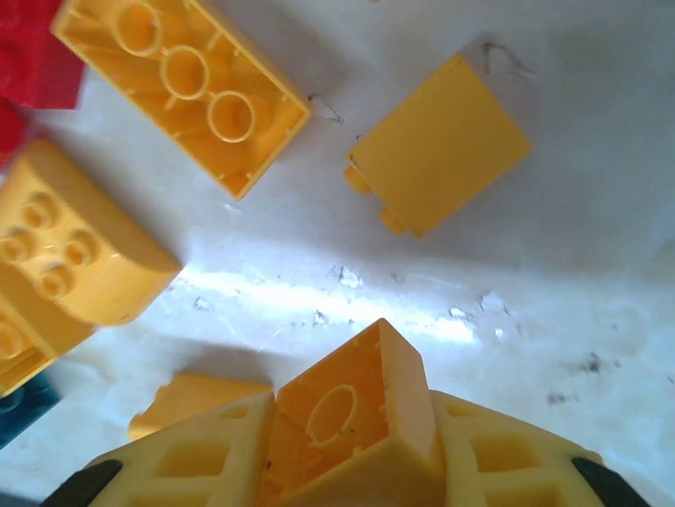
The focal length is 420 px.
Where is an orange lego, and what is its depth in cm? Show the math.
Location: (448, 142)
Edge pixels: (380, 198), (496, 101)
Size in pixels = sqrt((496 - 380)^2 + (198 - 101)^2) = 151 px
Actual size: about 3.8 cm
Depth = focal length * actual size / size in pixels = 420 * 3.8 / 151 = 10.6 cm
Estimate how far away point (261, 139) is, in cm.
11.5
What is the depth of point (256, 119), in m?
0.11
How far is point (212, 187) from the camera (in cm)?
13.7
